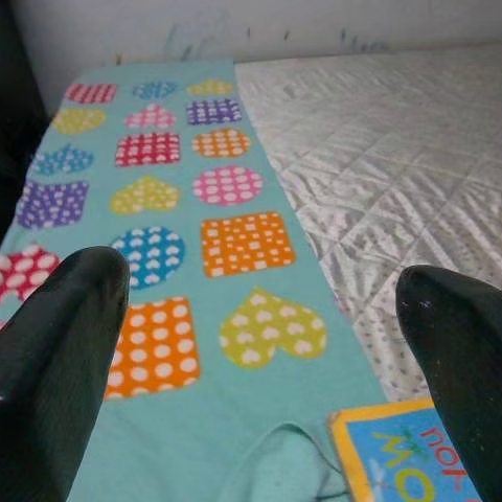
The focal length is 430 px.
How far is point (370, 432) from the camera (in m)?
0.402
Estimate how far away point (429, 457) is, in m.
0.383
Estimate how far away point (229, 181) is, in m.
0.786
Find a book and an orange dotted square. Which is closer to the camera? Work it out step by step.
Book: pixel (396, 454), depth ≈ 38.4 cm
Orange dotted square: pixel (250, 243), depth ≈ 64.7 cm
Comparison: 38.4 < 64.7
Closer: book
